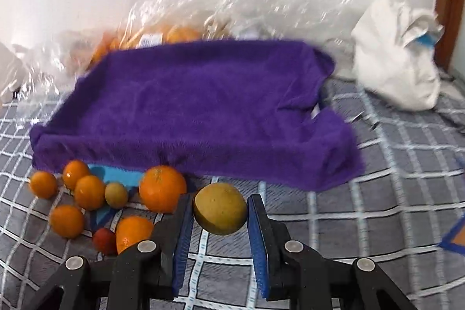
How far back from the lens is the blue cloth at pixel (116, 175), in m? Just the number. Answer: 0.227
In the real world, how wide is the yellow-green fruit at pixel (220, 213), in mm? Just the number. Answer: 25
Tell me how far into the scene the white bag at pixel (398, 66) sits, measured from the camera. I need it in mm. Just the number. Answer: 211
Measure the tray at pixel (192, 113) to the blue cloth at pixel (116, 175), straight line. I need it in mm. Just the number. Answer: 111
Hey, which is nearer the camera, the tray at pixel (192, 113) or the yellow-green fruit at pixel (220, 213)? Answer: yellow-green fruit
